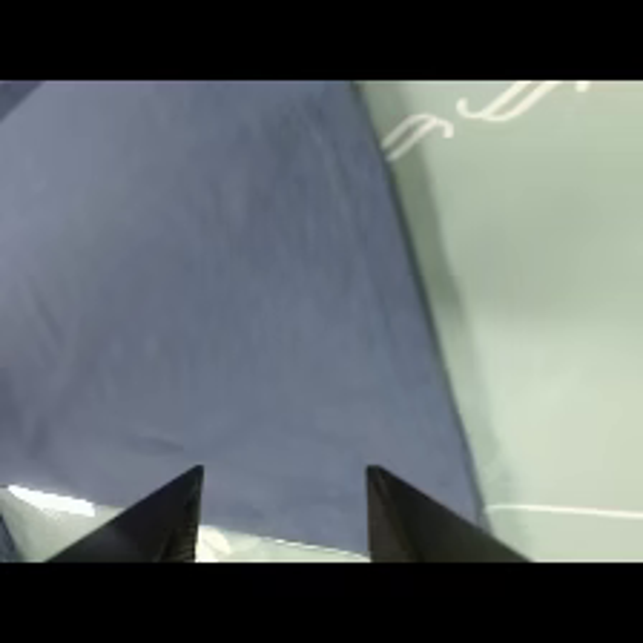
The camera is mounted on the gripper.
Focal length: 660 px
### Is point (251, 515) at less than 0.6 m from the camera?
[A] Yes [B] No
A

### Is point (601, 543) at less than 0.3 m from the camera?
[A] No [B] Yes
B

### Is point (630, 426) at less than 0.25 m from the camera?
[A] No [B] Yes
B

### Is point (443, 136) at less than 0.4 m from the camera?
[A] Yes [B] No
A

### Is point (423, 469) at less than 0.5 m from the camera?
[A] No [B] Yes
B

### Is point (245, 469) at less than 0.65 m from the camera?
[A] Yes [B] No
A

